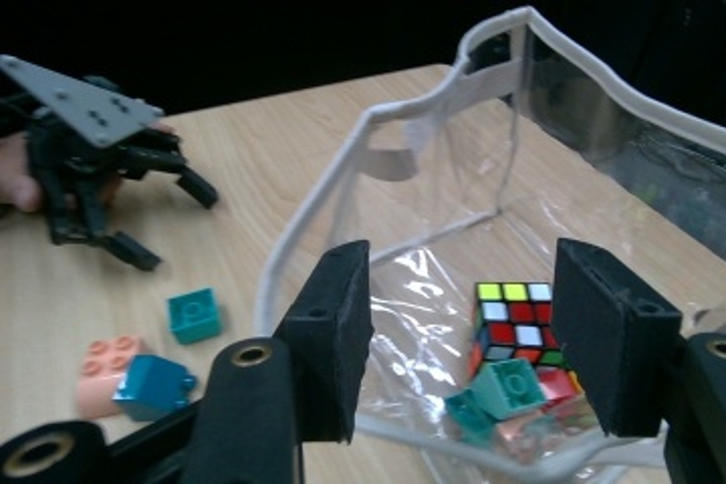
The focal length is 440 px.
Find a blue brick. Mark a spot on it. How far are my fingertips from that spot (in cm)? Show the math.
Where the fingertips would meet: at (461, 268), depth ≈ 11.2 cm
Blue brick: at (194, 313), depth ≈ 32.9 cm
Ahead = object depth − fingertip depth = 32.9 − 11.2 = 21.7 cm
Right of the fingertips ≈ -18.4 cm
Down from the fingertips ≈ 4.7 cm
Total distance = √(ahead² + right² + down²) = √(21.7² + (-18.4)² + 4.7²) = 28.8 cm
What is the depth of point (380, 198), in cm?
46.1
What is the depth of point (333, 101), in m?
0.59
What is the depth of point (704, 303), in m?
0.40
